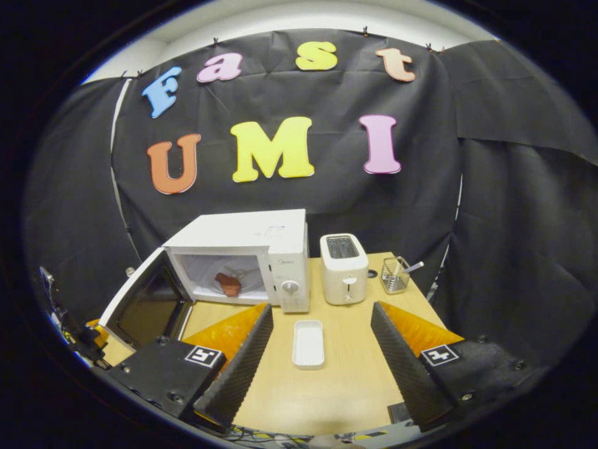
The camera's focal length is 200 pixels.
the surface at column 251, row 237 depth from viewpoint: 50.5 cm
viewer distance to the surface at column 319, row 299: 57.7 cm
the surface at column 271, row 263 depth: 44.2 cm
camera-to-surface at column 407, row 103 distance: 64.6 cm
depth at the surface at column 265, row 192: 86.1 cm
